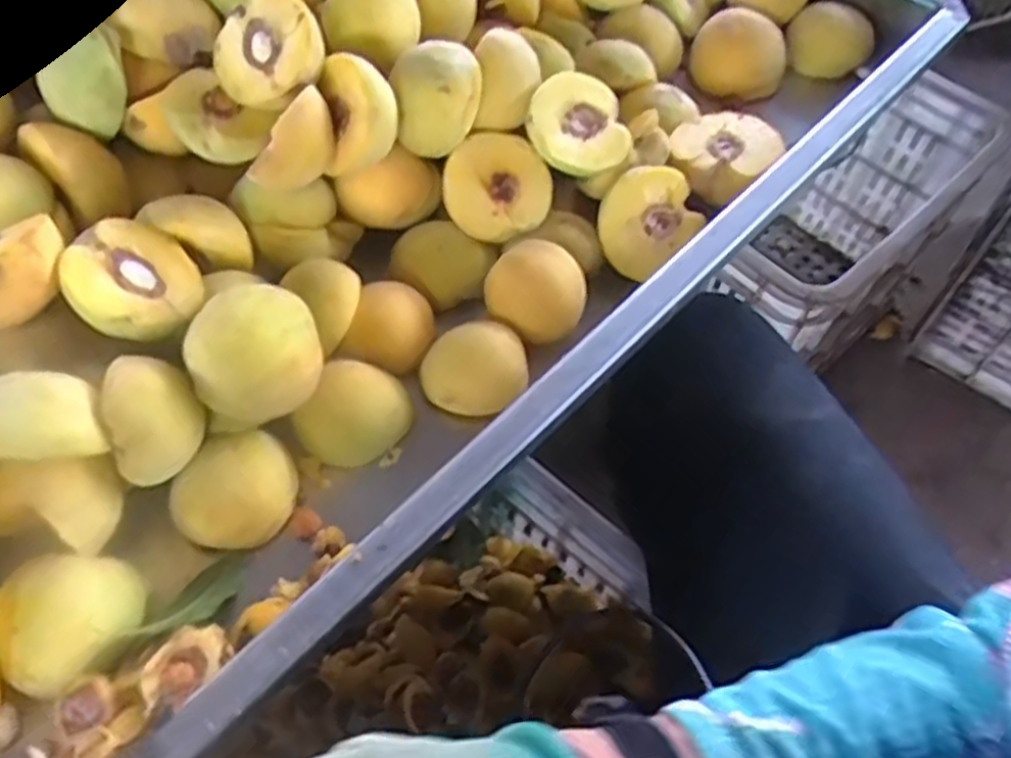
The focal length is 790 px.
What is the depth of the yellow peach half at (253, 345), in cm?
40.5
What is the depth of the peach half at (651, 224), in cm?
50.5
